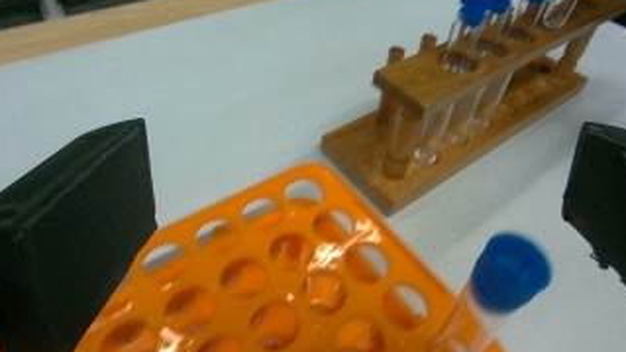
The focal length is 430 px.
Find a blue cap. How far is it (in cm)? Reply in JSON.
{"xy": [513, 272], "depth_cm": 10.4}
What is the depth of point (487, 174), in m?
0.289
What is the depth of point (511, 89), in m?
0.342
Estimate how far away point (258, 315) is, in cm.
15.8
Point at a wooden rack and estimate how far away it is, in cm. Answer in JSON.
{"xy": [420, 87], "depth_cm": 21.0}
